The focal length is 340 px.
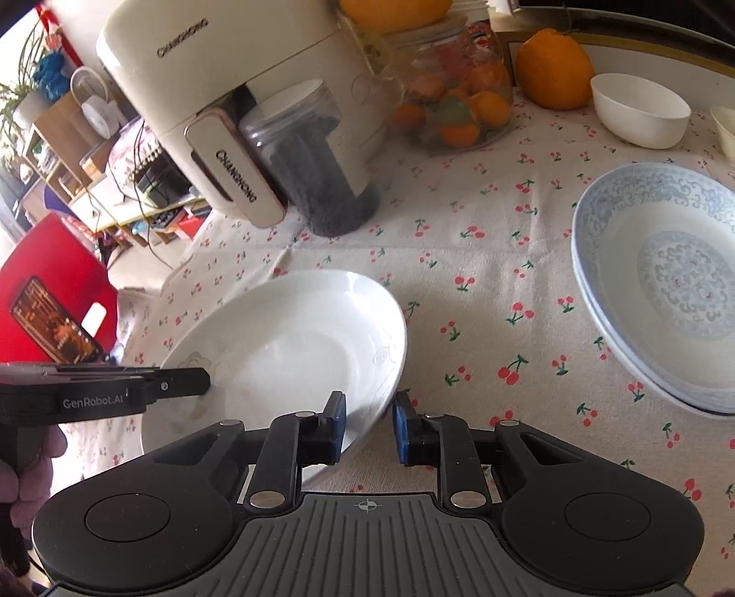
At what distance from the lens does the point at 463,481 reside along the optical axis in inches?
2.46

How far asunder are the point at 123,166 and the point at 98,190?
0.980 ft

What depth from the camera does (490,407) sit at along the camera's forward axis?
166 millimetres

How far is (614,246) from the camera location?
0.172 m

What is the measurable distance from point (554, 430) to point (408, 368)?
3.53 inches

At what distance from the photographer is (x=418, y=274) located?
0.230 metres

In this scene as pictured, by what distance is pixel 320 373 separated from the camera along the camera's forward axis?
0.165 meters

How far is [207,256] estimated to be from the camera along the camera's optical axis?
351mm

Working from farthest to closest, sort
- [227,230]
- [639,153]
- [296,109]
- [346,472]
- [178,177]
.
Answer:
[178,177], [227,230], [639,153], [296,109], [346,472]

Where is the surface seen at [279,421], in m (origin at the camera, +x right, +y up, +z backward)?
(-0.025, -0.029, -0.090)

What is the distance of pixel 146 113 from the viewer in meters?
0.240

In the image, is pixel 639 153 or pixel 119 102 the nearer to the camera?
pixel 639 153

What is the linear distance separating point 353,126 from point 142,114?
0.221 metres

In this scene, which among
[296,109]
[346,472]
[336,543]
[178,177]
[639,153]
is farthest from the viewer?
[178,177]

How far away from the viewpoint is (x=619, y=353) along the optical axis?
12.7cm

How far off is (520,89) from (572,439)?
39.8 centimetres

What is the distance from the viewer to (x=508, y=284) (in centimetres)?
20.0

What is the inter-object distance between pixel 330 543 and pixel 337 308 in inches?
5.46

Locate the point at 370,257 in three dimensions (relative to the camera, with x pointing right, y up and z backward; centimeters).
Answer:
(0.2, 4.5, -25.4)

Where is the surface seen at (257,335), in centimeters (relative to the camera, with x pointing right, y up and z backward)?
(-6.4, -1.0, -18.9)

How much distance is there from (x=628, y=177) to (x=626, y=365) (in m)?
0.138

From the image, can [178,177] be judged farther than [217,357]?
Yes

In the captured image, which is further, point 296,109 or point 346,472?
point 296,109
